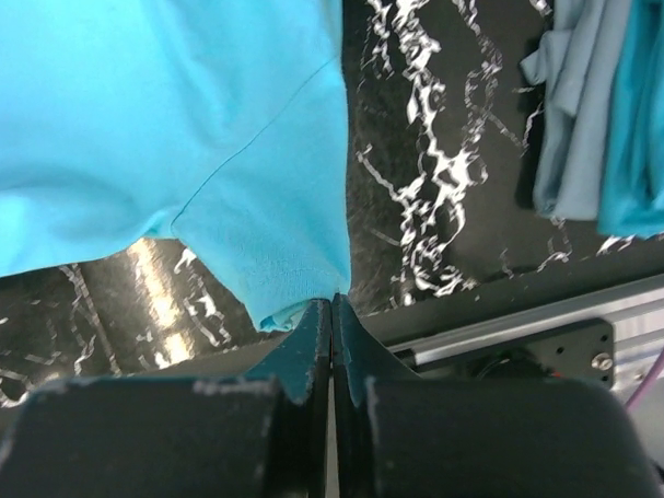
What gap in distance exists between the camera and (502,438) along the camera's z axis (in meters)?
0.031

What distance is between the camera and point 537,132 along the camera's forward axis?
305 millimetres

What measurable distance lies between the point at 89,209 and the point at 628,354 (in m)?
0.430

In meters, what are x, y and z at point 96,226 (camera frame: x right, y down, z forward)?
(-0.132, -0.013, 0.241)

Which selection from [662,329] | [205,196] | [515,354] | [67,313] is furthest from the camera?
[662,329]

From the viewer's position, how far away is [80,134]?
0.806 ft

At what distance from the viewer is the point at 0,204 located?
0.228 meters

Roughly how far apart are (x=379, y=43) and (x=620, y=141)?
0.170 m

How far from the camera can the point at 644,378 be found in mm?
375

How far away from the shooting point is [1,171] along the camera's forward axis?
23.9cm

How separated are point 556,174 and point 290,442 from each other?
30.7 cm

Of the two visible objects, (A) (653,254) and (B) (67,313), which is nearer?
(B) (67,313)

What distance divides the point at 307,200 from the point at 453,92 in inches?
5.97

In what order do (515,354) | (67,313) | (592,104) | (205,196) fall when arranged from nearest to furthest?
(205,196) → (592,104) → (67,313) → (515,354)

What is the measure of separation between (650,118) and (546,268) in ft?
0.418

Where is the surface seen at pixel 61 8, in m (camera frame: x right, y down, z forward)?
(-0.149, -0.133, 0.236)

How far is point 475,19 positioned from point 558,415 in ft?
1.006

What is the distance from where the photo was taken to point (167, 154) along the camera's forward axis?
0.247 meters

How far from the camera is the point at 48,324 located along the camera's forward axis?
29.8cm

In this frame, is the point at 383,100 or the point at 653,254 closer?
the point at 383,100

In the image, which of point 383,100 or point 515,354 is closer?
point 383,100

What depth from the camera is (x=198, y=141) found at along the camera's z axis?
0.245 meters

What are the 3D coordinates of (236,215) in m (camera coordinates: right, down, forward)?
(-0.048, -0.017, 0.217)
